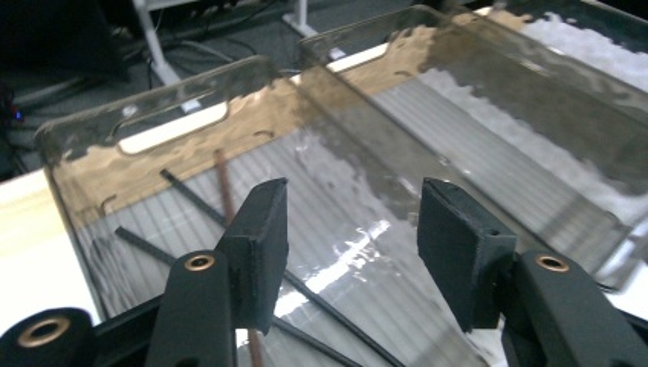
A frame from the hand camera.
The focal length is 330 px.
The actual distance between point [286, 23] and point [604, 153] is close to 178 centimeters.
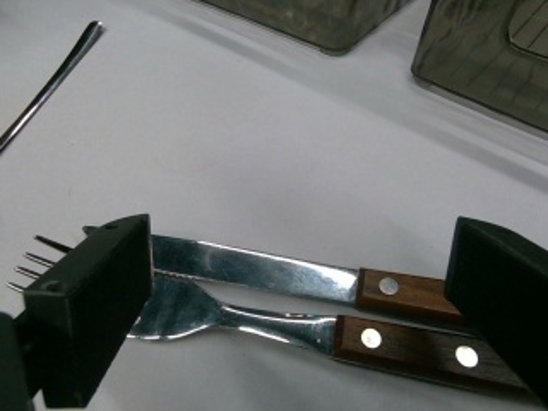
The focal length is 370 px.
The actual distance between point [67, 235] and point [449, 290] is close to 14 centimeters.
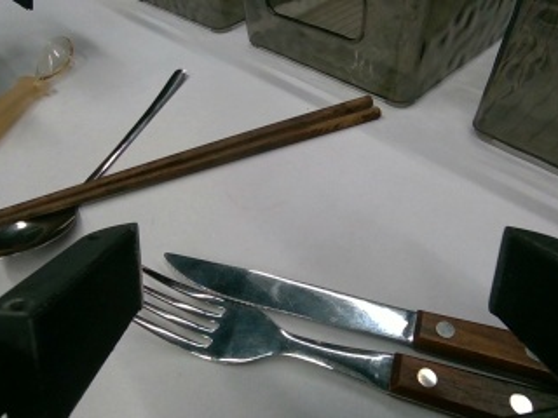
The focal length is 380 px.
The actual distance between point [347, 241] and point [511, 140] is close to 10 centimeters.
